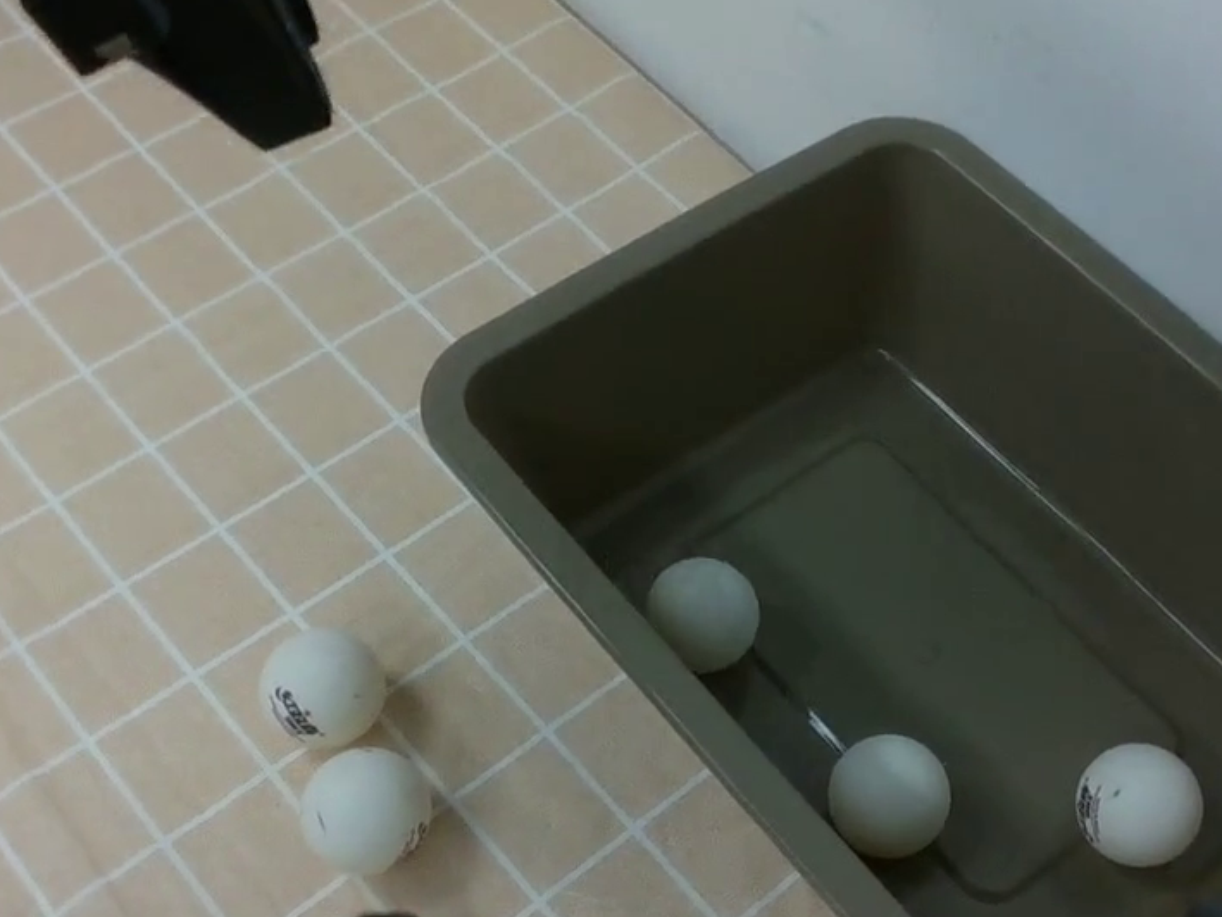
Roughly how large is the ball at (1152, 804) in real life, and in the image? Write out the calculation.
Physical span ~ 3.9 cm
Opposite edges: (1076, 804), (1202, 804)
Span in the image = 1202 - 1076 = 126 px
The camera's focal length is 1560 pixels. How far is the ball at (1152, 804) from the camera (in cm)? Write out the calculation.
Depth = focal length * physical span / span in the image = 1560 * 3.9 / 126 = 48.3 cm
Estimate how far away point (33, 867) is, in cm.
50.4
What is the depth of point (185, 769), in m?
0.524
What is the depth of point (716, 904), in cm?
50.8
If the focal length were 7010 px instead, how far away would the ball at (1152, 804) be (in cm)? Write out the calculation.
Depth = focal length * physical span / span in the image = 7010 * 3.9 / 126 = 217.0 cm
